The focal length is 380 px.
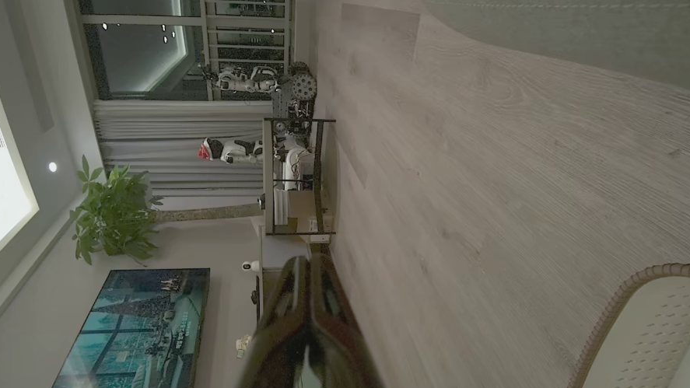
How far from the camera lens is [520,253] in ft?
2.519

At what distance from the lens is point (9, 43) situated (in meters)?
2.956

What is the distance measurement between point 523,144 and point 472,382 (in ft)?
1.899

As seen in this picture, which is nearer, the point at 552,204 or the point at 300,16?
the point at 552,204

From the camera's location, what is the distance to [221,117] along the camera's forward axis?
11.750 feet

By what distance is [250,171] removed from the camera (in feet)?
12.003

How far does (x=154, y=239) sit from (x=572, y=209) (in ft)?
10.033

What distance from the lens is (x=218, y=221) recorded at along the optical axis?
3.234 metres

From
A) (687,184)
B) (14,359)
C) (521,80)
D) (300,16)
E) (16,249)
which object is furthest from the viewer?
(300,16)

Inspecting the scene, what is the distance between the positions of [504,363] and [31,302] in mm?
2974

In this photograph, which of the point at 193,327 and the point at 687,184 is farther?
the point at 193,327

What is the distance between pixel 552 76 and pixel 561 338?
0.433 meters

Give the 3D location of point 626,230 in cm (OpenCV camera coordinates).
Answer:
(37.4, 5.0, 55.3)

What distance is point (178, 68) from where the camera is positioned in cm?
365.3

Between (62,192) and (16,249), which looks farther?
(62,192)

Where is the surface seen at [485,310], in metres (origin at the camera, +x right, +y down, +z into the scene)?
(0.310, 0.261, 0.891)

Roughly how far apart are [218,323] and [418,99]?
6.097ft

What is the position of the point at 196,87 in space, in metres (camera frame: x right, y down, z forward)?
(-1.452, -1.039, 3.711)

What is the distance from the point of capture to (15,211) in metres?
2.903

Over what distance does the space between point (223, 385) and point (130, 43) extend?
320.1 centimetres

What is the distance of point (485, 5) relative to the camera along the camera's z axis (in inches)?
15.65

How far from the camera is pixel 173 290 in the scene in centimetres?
248.7

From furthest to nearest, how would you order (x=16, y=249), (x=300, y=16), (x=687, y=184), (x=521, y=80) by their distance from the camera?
(x=300, y=16), (x=16, y=249), (x=521, y=80), (x=687, y=184)
